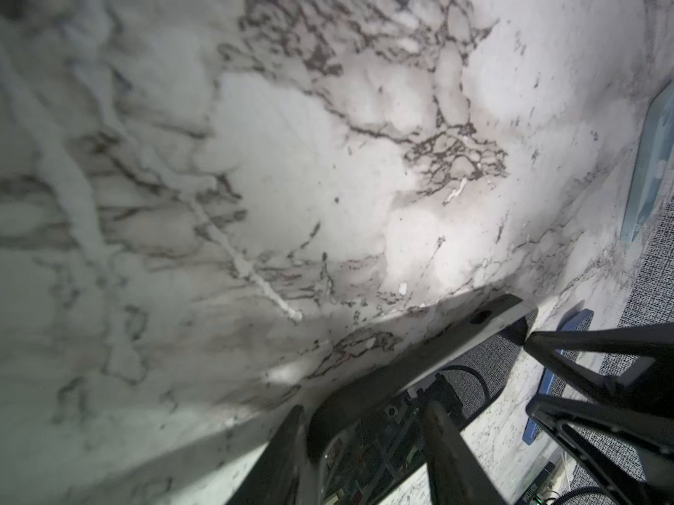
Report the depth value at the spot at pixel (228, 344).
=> 7.8 cm.
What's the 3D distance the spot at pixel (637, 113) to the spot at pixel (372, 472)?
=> 31.4 cm.
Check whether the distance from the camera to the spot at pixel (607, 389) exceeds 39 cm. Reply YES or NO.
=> NO.
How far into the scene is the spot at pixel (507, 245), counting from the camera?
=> 14.9 cm.
